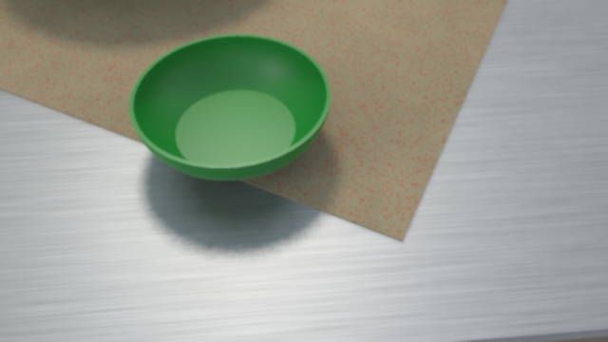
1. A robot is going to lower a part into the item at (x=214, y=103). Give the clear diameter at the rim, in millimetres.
84
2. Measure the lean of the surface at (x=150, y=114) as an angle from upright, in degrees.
35
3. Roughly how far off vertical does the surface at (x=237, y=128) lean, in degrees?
90
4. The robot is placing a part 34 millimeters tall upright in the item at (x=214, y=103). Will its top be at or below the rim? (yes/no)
No.
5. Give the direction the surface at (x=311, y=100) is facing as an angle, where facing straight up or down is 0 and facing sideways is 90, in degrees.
52
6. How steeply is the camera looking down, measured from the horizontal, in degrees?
49
